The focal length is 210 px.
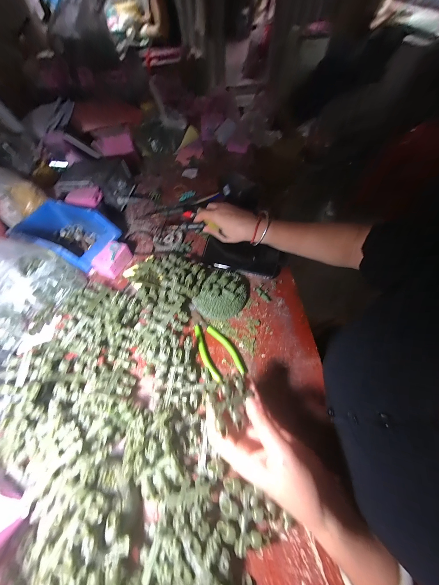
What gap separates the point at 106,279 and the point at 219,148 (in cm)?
60.5

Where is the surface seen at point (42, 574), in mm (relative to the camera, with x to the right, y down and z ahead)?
(-162, 260, 192)

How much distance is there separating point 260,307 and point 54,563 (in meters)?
0.386

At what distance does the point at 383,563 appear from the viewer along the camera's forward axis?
0.591 feet

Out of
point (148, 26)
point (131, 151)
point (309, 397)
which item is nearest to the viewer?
point (309, 397)

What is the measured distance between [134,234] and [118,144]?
1.135ft

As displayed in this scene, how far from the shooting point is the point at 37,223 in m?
0.490

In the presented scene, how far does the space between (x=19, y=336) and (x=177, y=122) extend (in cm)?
72.6

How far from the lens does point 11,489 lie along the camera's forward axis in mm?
247

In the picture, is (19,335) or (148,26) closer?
(19,335)

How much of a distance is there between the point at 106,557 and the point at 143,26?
3.033 meters

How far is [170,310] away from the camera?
1.230 ft

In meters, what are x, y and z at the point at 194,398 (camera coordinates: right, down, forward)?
(-0.038, 0.163, 0.321)

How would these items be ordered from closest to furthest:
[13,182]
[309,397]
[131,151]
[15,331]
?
[309,397]
[15,331]
[13,182]
[131,151]

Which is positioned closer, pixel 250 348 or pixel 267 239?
pixel 250 348

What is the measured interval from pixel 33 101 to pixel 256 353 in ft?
3.862

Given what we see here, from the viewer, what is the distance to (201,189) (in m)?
0.624

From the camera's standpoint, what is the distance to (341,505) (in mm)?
200

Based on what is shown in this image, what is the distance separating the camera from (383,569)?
179mm

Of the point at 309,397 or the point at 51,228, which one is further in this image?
the point at 51,228

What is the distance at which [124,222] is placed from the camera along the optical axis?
1.872 ft

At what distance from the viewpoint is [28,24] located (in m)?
1.442

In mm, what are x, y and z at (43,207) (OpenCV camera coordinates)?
(-398, -192, 488)
